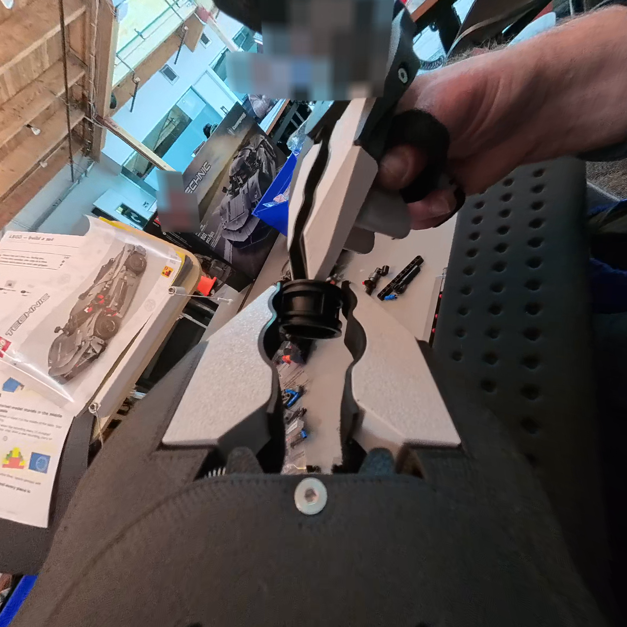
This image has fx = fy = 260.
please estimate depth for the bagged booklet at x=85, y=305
around 40.7 cm
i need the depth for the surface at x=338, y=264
around 45.1 cm
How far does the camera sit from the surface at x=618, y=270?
around 44.8 cm
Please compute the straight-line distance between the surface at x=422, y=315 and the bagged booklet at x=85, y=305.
around 48.7 cm
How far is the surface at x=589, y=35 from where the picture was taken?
around 13.1 cm
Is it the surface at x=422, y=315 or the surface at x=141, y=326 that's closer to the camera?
the surface at x=422, y=315
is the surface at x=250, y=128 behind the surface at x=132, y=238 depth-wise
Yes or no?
yes
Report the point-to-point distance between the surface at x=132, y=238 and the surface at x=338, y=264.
around 34.3 cm
